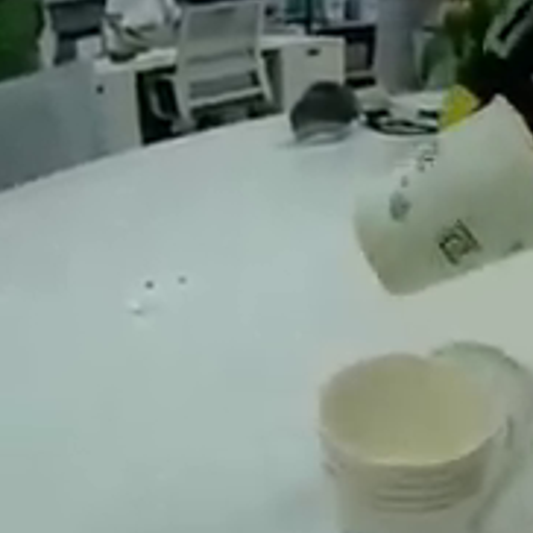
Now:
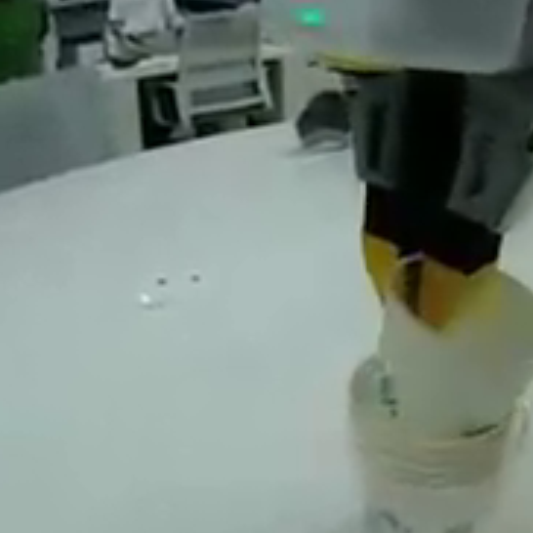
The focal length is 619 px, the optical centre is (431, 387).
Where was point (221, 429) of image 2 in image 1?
[215, 432]
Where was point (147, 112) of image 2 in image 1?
[146, 106]
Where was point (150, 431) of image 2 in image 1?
[144, 437]
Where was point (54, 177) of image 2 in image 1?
[51, 175]
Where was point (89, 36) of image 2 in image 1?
[87, 30]
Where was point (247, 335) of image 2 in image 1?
[242, 335]
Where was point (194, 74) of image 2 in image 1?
[193, 66]
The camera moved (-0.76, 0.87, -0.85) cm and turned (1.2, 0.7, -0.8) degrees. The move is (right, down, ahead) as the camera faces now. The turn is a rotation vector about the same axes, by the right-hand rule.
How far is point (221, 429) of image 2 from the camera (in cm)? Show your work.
Match in image 1: (215, 432)
Lens distortion: too large to triangulate
Estimated depth ≈ 39.6 cm
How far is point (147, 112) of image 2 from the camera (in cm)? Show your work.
Match in image 1: (146, 106)
Lens distortion: too large to triangulate
Estimated depth ≈ 250.2 cm
